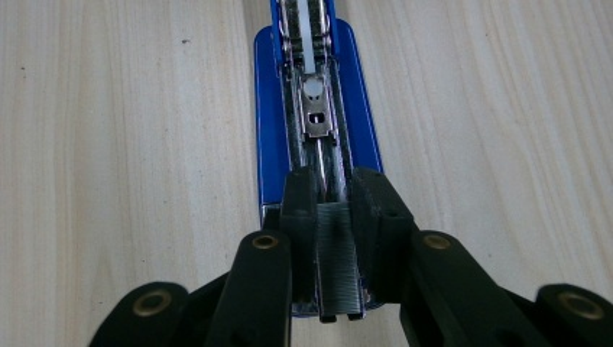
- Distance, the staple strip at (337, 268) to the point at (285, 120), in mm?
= 66
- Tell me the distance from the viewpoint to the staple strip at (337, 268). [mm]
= 92
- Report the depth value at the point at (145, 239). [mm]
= 146
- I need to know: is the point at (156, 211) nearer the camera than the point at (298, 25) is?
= No
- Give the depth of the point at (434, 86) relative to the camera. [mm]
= 155
